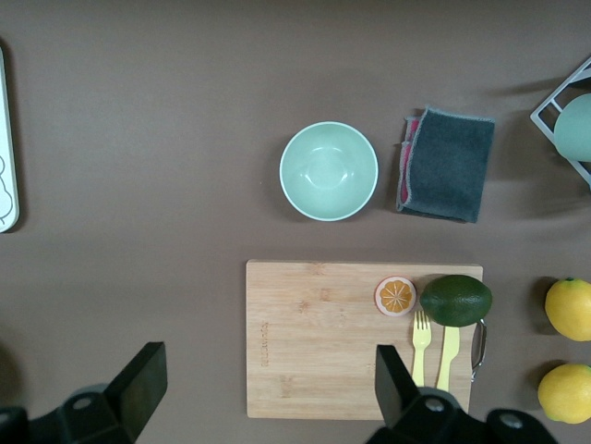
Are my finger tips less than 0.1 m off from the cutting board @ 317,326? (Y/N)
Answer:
N
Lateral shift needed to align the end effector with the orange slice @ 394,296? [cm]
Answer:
Centering the tool tip on the orange slice @ 394,296 calls for a sideways translation of 14.8 cm right.
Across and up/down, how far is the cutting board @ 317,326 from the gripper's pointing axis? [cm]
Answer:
To center the cutting board @ 317,326 on the tool axis, the gripper moves 4.1 cm right and 12.4 cm down.
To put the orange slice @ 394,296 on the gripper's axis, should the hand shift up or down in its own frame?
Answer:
In the gripper's frame, the vertical direction toward the orange slice @ 394,296 is down.
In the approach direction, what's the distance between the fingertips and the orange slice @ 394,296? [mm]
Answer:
The along-axis distance from the fingertips to the orange slice @ 394,296 works out to 322 mm.
